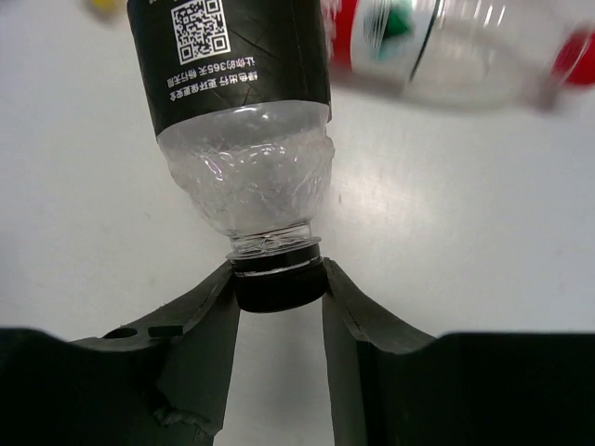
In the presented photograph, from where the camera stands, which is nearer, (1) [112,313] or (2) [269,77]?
(2) [269,77]

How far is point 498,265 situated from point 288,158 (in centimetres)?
18.1

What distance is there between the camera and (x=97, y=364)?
0.045 meters

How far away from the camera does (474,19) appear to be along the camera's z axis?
0.603 ft

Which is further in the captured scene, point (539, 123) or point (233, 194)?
point (539, 123)

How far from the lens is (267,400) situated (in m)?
0.234

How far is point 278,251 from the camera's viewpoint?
0.389 ft

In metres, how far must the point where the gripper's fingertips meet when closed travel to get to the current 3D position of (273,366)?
0.113

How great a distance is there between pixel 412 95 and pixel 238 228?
17.6 centimetres

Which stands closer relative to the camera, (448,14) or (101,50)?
(448,14)

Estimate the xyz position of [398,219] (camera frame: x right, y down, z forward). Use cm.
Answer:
(6.5, -0.6, 23.4)

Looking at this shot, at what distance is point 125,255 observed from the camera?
24.5 centimetres

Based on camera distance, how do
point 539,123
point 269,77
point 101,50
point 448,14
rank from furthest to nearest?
1. point 101,50
2. point 539,123
3. point 448,14
4. point 269,77

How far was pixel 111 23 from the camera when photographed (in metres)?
0.254

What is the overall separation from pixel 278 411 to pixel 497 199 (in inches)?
7.69

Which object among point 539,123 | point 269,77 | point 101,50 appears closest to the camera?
point 269,77

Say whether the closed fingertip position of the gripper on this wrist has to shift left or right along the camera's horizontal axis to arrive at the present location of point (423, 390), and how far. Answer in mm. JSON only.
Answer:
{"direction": "right", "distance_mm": 20}

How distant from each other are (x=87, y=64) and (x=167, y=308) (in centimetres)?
24.0

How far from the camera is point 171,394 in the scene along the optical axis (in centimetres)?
6.4

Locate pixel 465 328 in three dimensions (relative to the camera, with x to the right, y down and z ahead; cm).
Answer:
(10.5, 6.3, 22.8)

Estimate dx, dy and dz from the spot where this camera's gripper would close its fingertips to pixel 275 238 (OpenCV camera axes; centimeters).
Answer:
(-0.1, -1.3, -3.0)

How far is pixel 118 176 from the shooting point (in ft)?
0.815

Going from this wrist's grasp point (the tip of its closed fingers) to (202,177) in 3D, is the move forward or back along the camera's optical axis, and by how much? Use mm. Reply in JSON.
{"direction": "back", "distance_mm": 39}

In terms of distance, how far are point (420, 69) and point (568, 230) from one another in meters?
0.138

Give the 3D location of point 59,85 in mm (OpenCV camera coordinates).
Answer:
(-169, -102, 255)

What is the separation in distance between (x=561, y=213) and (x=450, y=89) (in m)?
0.105

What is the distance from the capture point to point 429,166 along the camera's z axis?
234 millimetres
